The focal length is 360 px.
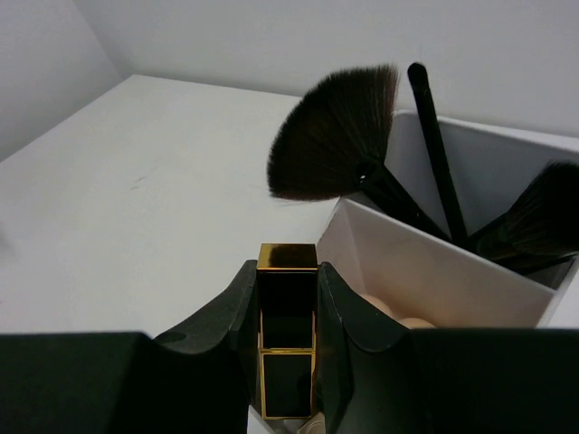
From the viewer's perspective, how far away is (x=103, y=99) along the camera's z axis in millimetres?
699

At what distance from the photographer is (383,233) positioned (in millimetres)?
167

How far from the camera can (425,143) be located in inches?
6.66

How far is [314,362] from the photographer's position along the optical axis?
13.6 centimetres

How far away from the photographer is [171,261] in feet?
1.111

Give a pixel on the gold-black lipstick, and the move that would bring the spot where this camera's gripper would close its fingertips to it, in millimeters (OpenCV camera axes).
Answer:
(288,276), offset (0, -2, -23)

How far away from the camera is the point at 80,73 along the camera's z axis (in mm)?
760

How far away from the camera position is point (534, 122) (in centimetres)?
32.8

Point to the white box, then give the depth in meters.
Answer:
(434, 262), 0.155 meters

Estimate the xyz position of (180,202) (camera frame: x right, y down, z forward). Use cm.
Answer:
(-13.0, -2.2, 40.0)

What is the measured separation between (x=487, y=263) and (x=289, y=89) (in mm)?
432

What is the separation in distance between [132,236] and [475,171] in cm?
33.8

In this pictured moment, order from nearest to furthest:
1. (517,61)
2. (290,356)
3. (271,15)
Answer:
1. (290,356)
2. (517,61)
3. (271,15)

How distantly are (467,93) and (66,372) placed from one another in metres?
0.396

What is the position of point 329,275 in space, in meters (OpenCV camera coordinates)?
(0.012, 0.019, 0.129)

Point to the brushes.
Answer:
[330, 136]

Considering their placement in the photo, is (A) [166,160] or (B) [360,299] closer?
(B) [360,299]

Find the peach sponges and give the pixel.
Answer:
(419,324)

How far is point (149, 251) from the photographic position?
1.168 feet

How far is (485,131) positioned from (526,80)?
0.217 metres

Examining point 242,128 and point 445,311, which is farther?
point 242,128
